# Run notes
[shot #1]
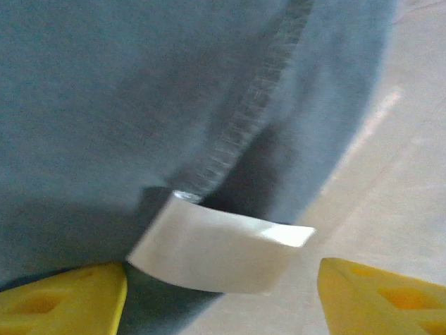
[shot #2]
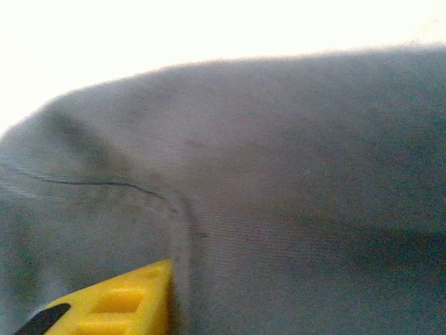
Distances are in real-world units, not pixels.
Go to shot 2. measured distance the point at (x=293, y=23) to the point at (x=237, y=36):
5.4 cm.
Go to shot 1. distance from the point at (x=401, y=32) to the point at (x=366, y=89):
2.7 cm.
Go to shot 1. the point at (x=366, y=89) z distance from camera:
9.7 cm.
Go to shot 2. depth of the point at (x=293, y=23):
25.7 cm.
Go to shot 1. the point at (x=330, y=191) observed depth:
11.5 cm.
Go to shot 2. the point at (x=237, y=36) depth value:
25.8 cm.
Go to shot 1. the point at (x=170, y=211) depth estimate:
8.4 cm.
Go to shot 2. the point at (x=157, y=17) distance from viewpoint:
27.4 cm.
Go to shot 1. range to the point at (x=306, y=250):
12.1 cm.
